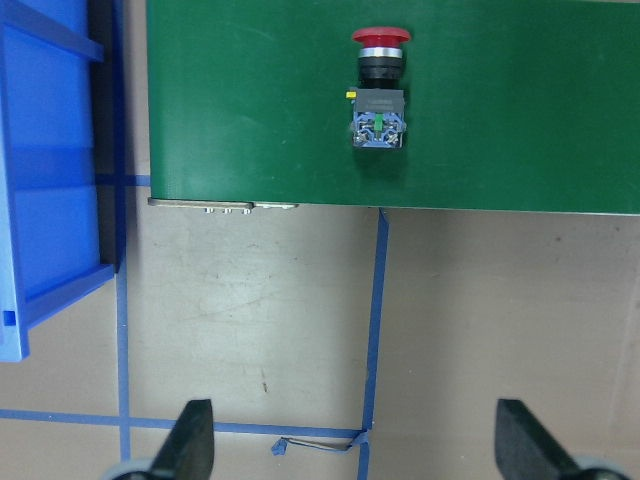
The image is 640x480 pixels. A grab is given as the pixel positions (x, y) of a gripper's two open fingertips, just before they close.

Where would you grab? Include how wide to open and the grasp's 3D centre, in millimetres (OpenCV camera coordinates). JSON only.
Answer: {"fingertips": [[336, 98], [411, 106]], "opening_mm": 54, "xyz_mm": [36, -99, 330]}

